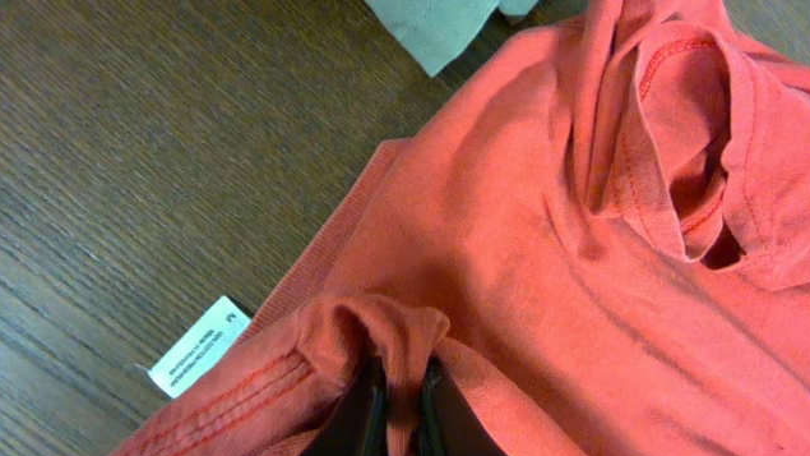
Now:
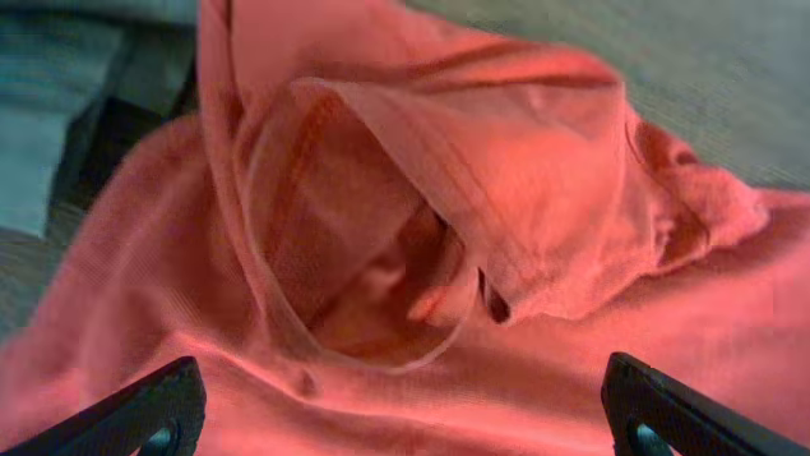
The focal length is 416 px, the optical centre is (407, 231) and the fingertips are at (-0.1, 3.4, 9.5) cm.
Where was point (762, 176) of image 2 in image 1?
out of view
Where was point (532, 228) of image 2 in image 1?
[777, 197]
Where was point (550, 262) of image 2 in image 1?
[780, 230]
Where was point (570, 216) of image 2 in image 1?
[809, 199]
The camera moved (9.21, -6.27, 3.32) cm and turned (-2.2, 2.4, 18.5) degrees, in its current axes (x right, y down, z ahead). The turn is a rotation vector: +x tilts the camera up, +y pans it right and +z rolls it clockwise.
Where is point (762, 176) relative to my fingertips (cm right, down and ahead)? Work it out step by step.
In image 1: out of view, so can't triangulate
Depth: about 19.7 cm
Right of the camera: about 17.1 cm
Down from the camera: about -2.6 cm
Offset = (right, down, depth) - fingertips = (17.1, -2.6, 19.7) - (-0.1, 3.4, 9.5) = (17.2, -6.0, 10.2) cm
Between the fingers? no
